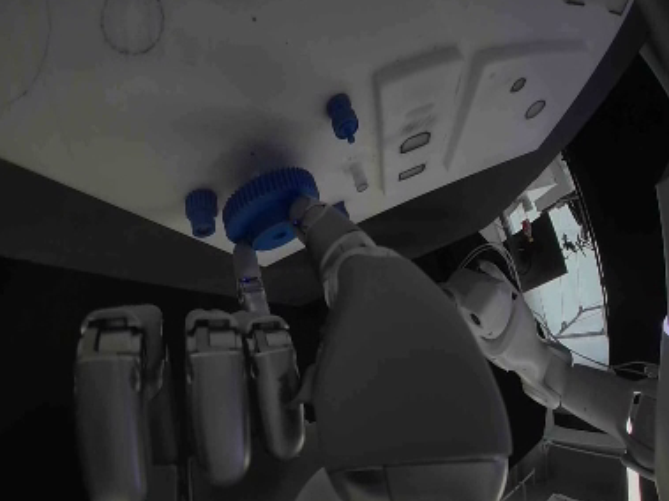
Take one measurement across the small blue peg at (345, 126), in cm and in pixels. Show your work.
Real span: about 2.3 cm
Endpoints: (334, 96), (352, 143)
Span in pixels = sqrt((352 - 334)^2 + (143 - 96)^2) = 50 px
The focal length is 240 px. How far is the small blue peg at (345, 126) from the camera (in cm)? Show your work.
Distance = focal length * real span / span in pixels = 240 * 2.3 / 50 = 11.0 cm
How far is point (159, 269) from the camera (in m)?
0.211
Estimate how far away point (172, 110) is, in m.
0.084
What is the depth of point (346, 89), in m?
0.106
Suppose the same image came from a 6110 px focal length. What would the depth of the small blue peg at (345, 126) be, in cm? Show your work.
Distance = focal length * real span / span in pixels = 6110 * 2.3 / 50 = 281.1 cm
